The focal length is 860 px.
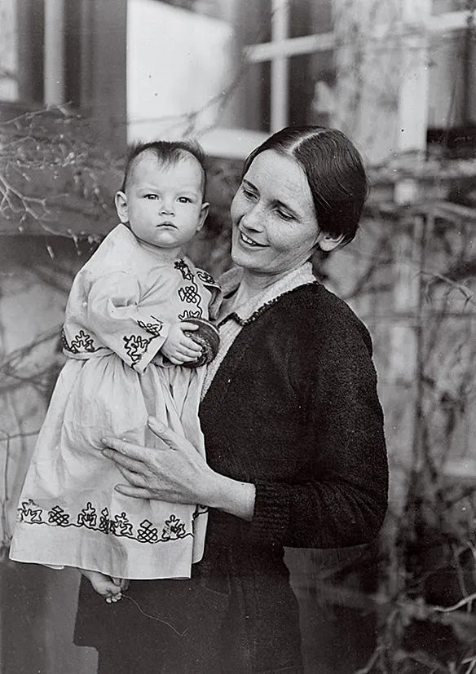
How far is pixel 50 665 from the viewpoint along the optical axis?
1.32 m

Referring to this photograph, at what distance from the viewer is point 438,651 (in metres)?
1.30

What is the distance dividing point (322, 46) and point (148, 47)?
0.25 meters

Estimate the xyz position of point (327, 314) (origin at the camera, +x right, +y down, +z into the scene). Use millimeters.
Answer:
(121, -31, 1164)

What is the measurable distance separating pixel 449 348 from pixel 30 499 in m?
0.65

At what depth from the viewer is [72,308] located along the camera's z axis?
120 cm

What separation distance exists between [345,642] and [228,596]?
0.22 metres

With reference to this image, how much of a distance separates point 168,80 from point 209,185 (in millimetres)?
169

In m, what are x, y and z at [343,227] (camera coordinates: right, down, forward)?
(0.15, -0.15, 1.19)

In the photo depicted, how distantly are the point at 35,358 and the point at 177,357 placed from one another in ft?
0.94

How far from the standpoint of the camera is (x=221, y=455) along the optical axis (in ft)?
3.84

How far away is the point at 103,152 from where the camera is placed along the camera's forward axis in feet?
4.17

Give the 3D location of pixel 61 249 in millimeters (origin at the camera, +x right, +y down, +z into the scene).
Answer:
(-266, -132, 1292)

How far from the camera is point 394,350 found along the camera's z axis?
4.14 ft

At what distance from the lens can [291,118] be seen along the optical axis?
1229mm

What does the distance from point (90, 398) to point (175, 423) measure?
0.12m

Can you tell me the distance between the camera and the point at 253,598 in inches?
47.8

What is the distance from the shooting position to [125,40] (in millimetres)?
1254
